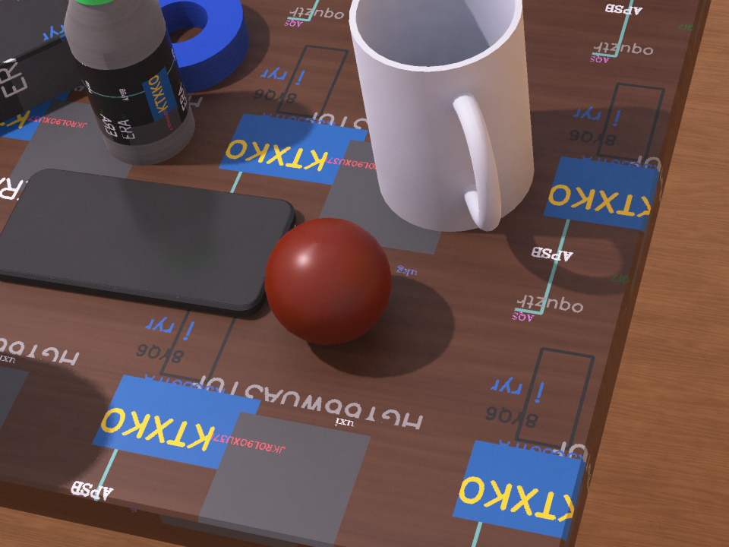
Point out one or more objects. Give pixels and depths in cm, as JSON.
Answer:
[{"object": "mug", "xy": [446, 107], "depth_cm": 72.0}]

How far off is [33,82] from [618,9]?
0.31 meters

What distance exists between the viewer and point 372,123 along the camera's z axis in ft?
2.49

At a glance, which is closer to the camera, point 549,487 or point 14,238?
point 549,487

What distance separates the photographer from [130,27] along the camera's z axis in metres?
0.78

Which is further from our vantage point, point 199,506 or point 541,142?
point 541,142

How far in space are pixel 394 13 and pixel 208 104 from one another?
0.451ft

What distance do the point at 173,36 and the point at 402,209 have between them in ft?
0.62

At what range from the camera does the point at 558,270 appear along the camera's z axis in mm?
764

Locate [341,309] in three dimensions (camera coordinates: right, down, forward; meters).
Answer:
(-0.010, 0.016, 0.716)

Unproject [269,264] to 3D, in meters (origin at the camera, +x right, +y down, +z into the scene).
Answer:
(-0.042, -0.004, 0.731)

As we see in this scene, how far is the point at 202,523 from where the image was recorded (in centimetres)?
70.7

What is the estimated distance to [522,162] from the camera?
775 mm

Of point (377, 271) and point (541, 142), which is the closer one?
point (377, 271)

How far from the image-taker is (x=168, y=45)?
0.80m

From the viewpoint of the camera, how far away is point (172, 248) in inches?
31.15

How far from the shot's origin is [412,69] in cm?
70.5

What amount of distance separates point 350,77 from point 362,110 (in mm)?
26
